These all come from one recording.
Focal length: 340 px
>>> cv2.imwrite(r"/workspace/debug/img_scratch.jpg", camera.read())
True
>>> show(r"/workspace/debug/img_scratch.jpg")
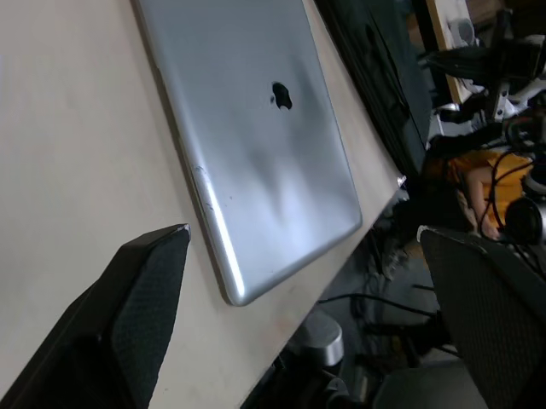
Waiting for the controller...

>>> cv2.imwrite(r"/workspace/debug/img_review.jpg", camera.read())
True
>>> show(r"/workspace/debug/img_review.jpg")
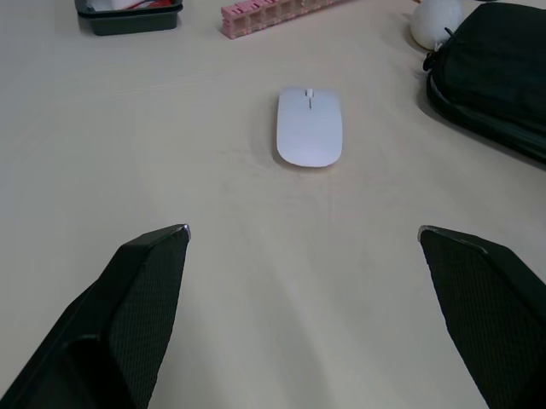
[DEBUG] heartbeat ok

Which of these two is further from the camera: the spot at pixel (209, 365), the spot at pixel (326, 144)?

the spot at pixel (326, 144)

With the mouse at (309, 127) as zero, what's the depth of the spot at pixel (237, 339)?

approximately -4.5 inches

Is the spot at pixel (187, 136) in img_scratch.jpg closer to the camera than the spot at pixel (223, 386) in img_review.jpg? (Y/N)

N

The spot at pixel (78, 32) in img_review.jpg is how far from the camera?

approximately 15.8 inches

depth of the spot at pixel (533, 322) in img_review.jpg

approximately 2.4 inches

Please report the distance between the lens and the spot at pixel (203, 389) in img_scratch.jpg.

approximately 8.0 inches

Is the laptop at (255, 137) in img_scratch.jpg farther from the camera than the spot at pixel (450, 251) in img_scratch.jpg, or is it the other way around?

the laptop at (255, 137) in img_scratch.jpg

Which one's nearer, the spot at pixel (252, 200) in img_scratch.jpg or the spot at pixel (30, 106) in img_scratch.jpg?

the spot at pixel (30, 106) in img_scratch.jpg

